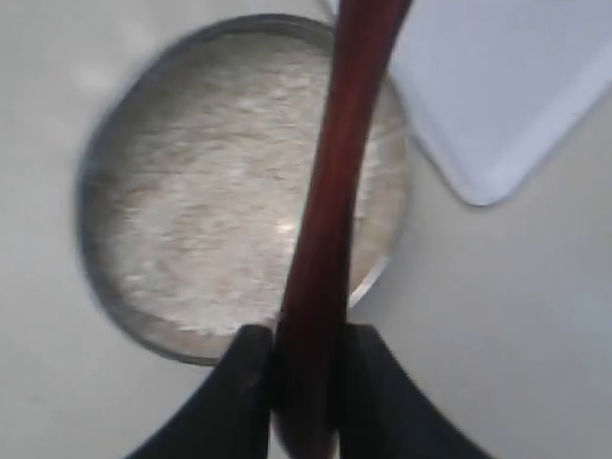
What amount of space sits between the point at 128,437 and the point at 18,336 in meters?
0.080

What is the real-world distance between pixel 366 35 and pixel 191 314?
191 mm

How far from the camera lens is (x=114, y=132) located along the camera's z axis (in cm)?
25.2

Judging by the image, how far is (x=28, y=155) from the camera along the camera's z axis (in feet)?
0.823

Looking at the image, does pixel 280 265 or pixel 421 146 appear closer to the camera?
pixel 280 265

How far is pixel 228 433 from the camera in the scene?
7.9 cm

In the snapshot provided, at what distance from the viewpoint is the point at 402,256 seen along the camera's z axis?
1.165ft

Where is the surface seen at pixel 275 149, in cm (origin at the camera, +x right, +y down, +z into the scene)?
(-1.3, -3.5, 25.5)

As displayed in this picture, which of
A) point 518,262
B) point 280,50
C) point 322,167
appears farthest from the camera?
point 518,262

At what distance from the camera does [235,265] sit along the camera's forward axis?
25.4cm

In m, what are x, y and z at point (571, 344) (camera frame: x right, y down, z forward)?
(0.199, 0.086, 0.450)

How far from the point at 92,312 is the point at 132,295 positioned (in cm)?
4.4

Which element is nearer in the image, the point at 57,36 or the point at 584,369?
the point at 57,36

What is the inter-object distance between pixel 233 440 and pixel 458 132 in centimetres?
29.1

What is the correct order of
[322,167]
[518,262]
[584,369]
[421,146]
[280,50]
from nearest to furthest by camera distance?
[322,167], [280,50], [421,146], [518,262], [584,369]

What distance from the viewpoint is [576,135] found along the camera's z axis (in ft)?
1.258

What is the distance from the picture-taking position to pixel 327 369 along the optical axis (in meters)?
0.108

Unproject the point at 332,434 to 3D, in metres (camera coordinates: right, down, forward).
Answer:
(0.005, 0.040, 0.117)

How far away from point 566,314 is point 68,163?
35.5cm

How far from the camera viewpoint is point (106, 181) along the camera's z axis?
0.253m

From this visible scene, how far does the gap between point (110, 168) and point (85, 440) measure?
14.1 cm

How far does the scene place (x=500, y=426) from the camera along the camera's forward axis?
0.443m
